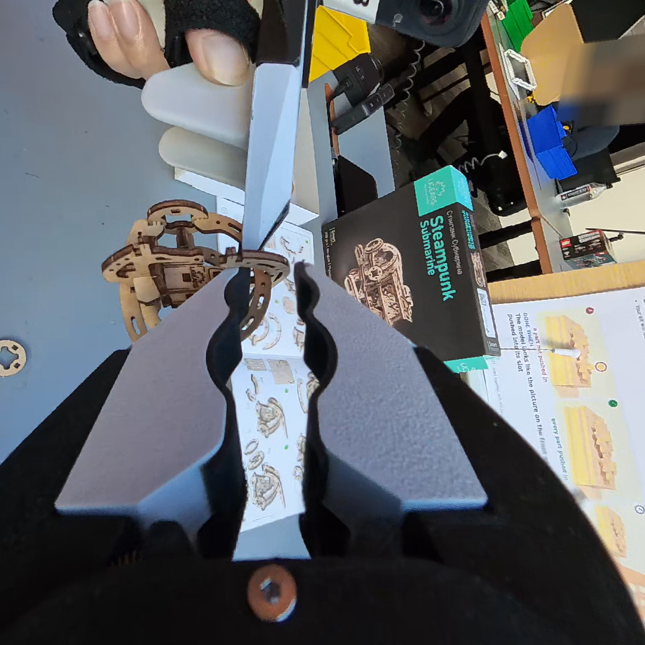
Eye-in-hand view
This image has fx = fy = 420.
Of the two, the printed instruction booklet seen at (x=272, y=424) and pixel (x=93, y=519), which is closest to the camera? pixel (x=93, y=519)
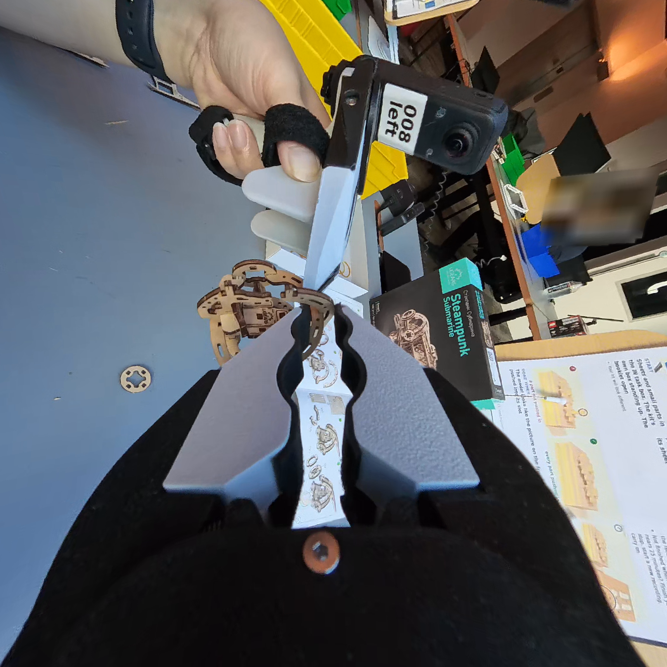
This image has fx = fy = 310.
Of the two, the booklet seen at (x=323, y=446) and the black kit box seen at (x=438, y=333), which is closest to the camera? the booklet
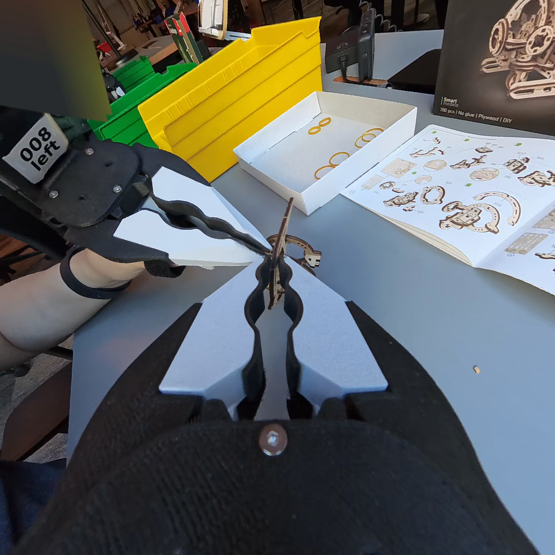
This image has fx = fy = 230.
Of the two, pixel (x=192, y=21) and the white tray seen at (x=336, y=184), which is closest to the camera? the white tray seen at (x=336, y=184)
